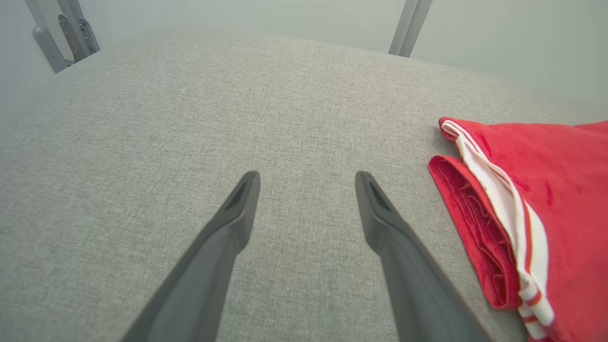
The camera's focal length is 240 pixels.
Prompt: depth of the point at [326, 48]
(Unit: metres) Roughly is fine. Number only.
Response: 0.38

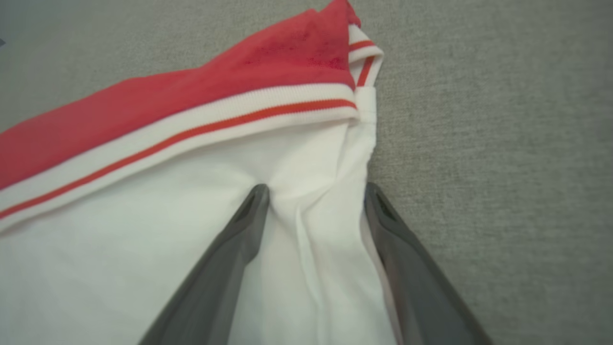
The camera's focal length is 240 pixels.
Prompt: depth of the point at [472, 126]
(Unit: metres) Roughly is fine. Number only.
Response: 0.09

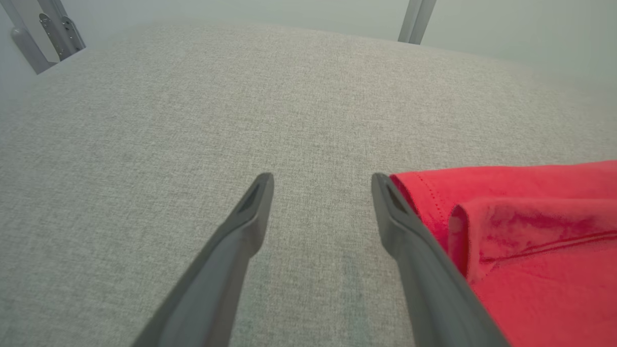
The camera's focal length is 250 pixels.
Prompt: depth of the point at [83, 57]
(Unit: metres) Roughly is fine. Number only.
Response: 0.27

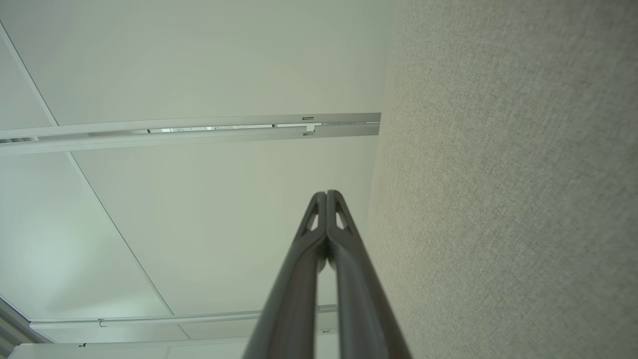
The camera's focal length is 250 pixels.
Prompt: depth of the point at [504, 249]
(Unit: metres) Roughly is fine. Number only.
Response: 0.17

